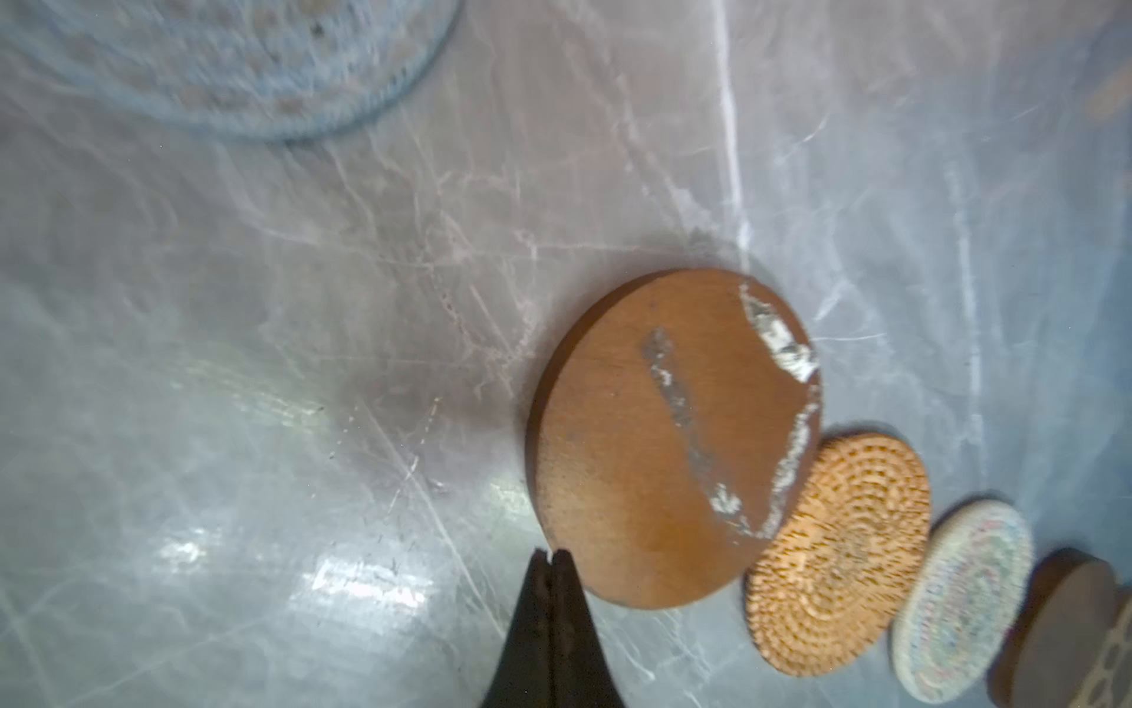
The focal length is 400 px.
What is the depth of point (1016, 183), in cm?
17.7
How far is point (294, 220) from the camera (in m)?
0.096
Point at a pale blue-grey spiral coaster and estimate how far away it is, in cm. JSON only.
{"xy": [269, 69], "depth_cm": 8.5}
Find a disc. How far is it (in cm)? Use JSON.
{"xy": [678, 409], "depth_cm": 12.5}
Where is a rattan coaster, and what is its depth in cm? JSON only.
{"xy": [831, 579], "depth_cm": 17.4}
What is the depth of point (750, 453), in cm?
13.8
